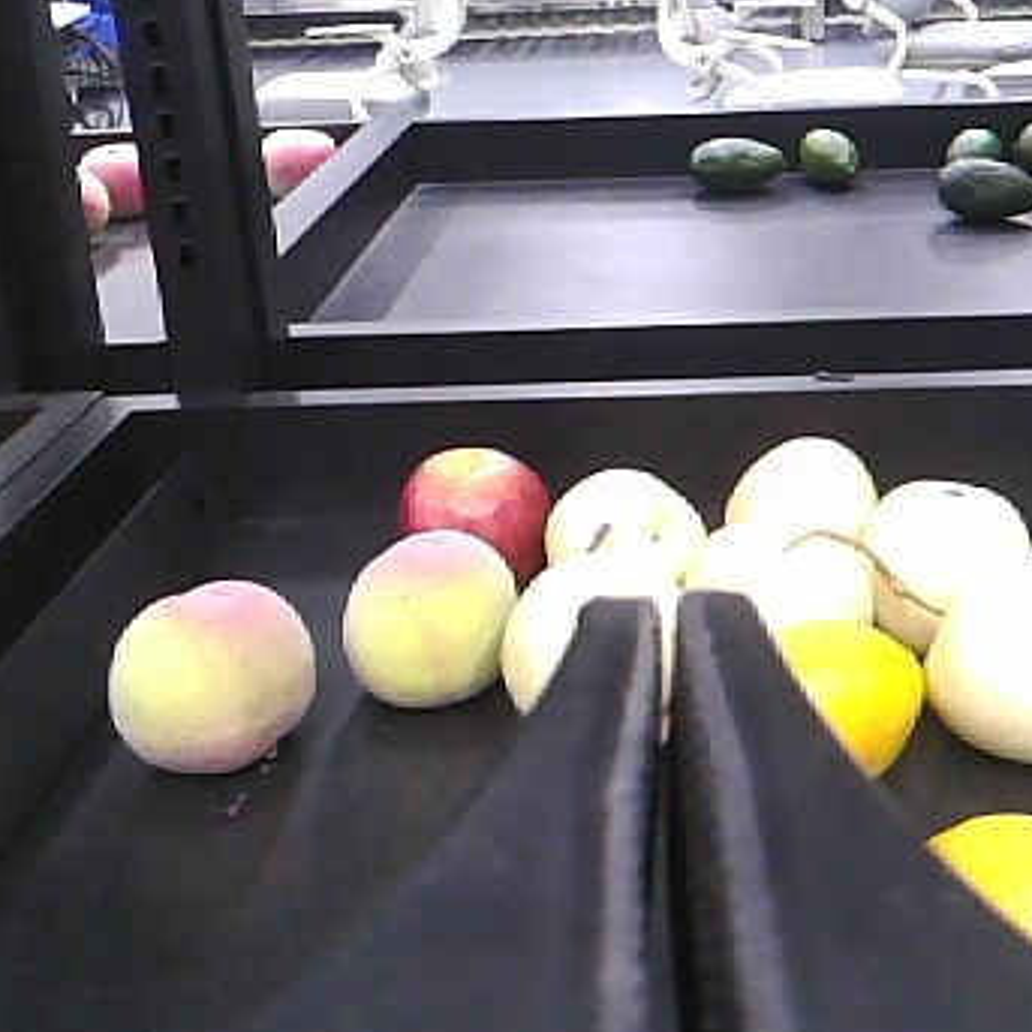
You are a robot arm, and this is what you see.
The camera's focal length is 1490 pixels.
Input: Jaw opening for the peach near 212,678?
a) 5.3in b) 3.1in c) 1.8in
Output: b) 3.1in
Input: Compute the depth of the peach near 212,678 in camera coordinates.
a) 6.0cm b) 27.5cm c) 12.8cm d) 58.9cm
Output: d) 58.9cm
